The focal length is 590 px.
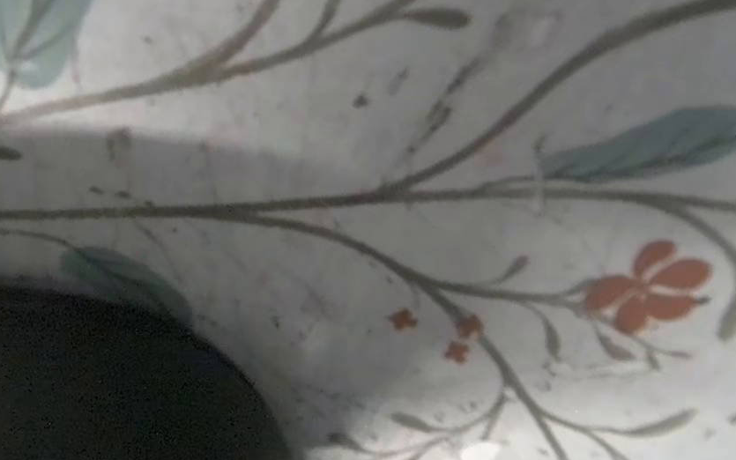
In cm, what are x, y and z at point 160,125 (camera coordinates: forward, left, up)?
(7.1, 2.7, 1.2)

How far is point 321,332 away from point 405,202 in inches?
0.96

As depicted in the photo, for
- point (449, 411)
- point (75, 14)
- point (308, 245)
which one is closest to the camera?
point (75, 14)

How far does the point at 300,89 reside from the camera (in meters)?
0.072

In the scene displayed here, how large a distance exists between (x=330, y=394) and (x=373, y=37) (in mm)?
56

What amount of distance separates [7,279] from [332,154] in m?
0.051

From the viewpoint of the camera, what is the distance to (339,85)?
0.072 metres

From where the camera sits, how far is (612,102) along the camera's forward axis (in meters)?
0.078

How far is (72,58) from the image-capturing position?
2.57 inches

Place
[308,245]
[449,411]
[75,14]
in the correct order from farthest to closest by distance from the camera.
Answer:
[449,411] → [308,245] → [75,14]

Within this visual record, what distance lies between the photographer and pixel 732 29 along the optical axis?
7.5 cm

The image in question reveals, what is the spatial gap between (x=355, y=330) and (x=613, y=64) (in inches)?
1.91

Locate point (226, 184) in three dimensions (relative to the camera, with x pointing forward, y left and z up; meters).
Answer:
(0.077, 0.019, 0.006)

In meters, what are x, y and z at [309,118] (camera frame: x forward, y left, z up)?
(0.074, 0.008, 0.013)

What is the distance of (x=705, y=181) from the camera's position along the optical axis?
0.086 m

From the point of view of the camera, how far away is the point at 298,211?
0.265 feet

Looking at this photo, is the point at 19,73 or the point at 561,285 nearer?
the point at 19,73

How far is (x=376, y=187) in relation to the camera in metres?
0.080

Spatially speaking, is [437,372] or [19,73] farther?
[437,372]

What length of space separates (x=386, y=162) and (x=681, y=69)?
0.119 ft

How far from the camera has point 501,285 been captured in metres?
0.092

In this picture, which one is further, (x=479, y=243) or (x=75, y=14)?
(x=479, y=243)

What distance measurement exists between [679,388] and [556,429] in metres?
0.020
